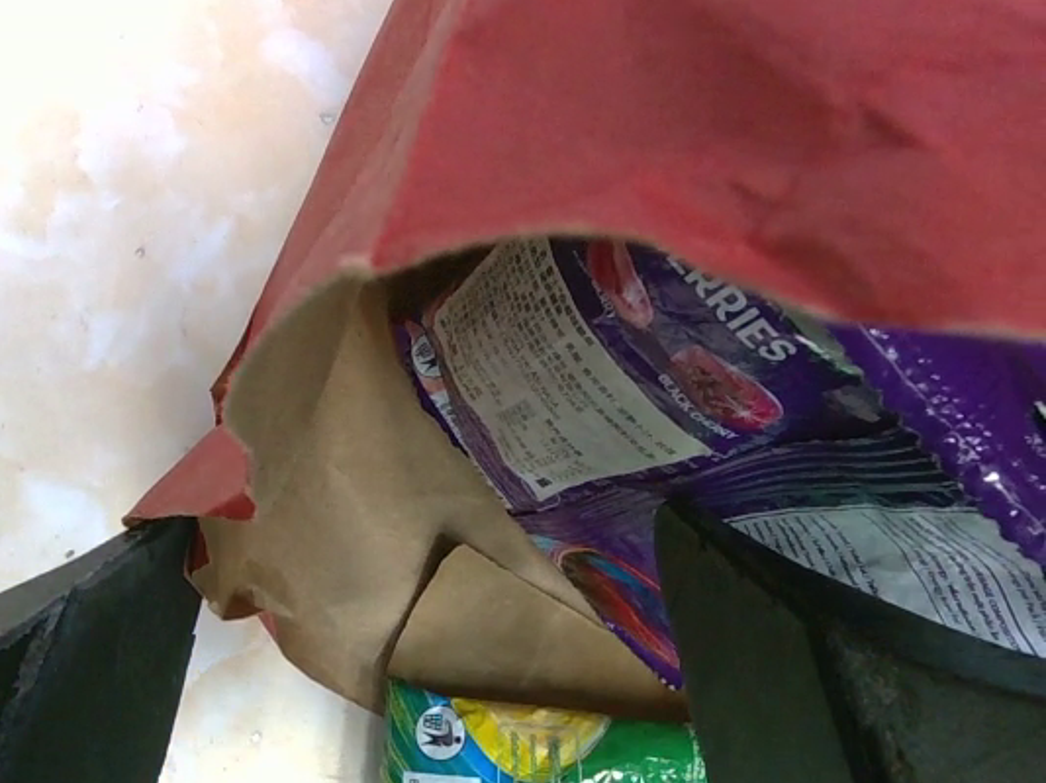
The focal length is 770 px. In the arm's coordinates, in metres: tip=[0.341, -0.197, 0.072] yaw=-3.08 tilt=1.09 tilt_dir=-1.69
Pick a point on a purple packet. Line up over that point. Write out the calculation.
Purple packet: pixel (970, 394)
Going straight down, the gripper lands at: (373, 534)
Error right in the picture: about 0.027 m
Error up in the picture: about 0.007 m
Picture right, in the arm's axes = (cos(yaw), sin(yaw)) = (cos(-3.08), sin(-3.08)) = (-0.998, -0.062)
Picture up, in the arm's axes = (-sin(yaw), cos(yaw)) = (0.062, -0.998)
Move = error right * picture right + error up * picture up = 0.027 * (-0.998, -0.062) + 0.007 * (0.062, -0.998) = (-0.027, -0.009) m
New position = tip + move = (0.341, -0.197) + (-0.027, -0.009) = (0.314, -0.206) m
Length of the move = sqrt((-0.027)^2 + (-0.009)^2) = 0.028 m
Lined up before moving (within 0.02 m)? 0.028 >= 0.02, so no
